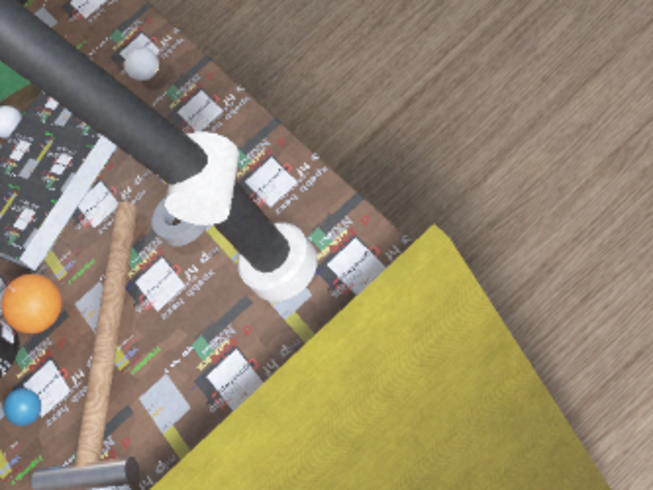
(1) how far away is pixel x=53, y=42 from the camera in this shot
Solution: 0.86 m
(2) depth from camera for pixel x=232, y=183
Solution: 1.01 m
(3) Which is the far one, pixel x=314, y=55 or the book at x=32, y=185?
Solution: pixel x=314, y=55
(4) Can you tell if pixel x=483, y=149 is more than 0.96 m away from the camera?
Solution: yes
